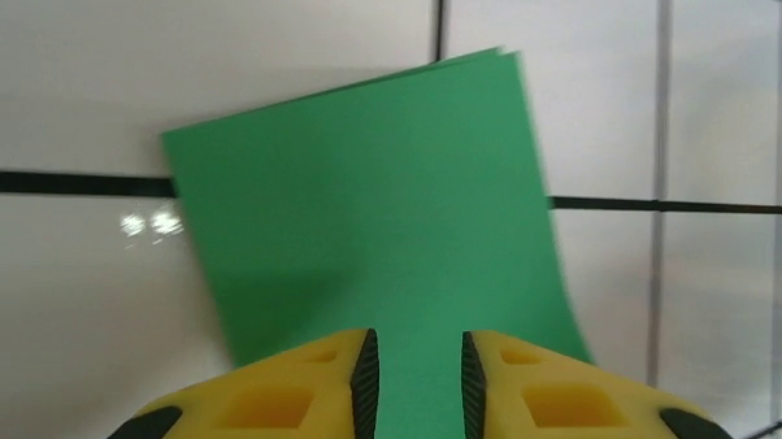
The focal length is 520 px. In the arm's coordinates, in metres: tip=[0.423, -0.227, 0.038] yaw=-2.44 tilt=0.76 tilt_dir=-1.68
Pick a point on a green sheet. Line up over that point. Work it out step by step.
Green sheet: at (379, 203)
Spot straight below the gripper: (350, 320)
Gap right in the image ~ 0.007 m
Gap up in the image ~ 0.027 m
Image right, in the arm's axes = (cos(yaw), sin(yaw)) = (cos(-2.44), sin(-2.44)) = (-0.764, -0.645)
Image up, in the arm's axes = (-sin(yaw), cos(yaw)) = (0.645, -0.764)
Move = gap right * image right + gap up * image up = 0.007 * (-0.764, -0.645) + 0.027 * (0.645, -0.764) = (0.012, -0.025) m
Target = tip + move = (0.423, -0.227) + (0.012, -0.025) = (0.435, -0.252) m
Length of the move = sqrt(0.012**2 + (-0.025)**2) = 0.028 m
Lined up to begin with (within 0.02 m)? 0.028 >= 0.02, so no
